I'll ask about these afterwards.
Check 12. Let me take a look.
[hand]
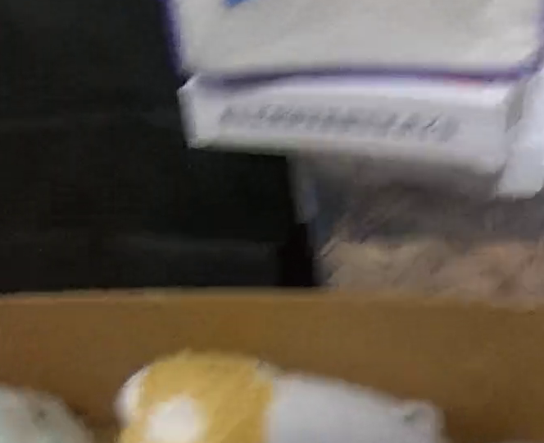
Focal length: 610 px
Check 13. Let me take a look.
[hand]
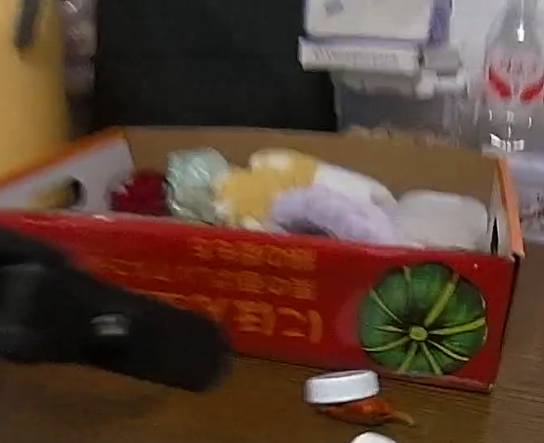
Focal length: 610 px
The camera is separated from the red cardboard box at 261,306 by 288 mm.
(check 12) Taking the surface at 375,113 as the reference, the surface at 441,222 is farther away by 56 mm.
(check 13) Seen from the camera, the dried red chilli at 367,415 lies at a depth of 247 mm.
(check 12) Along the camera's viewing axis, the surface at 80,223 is 289 mm out.
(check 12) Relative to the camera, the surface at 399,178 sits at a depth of 210 mm.
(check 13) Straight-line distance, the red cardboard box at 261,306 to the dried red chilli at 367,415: 74 mm.
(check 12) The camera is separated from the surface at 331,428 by 181 mm.
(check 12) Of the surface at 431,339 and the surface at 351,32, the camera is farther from the surface at 431,339.
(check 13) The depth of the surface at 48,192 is 442 mm.
